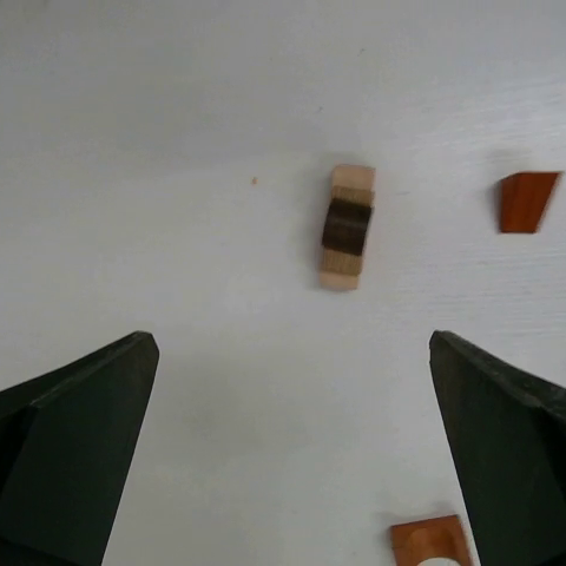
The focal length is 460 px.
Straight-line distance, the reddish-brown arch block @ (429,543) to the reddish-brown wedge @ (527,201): 289mm.
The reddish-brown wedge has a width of 37mm.
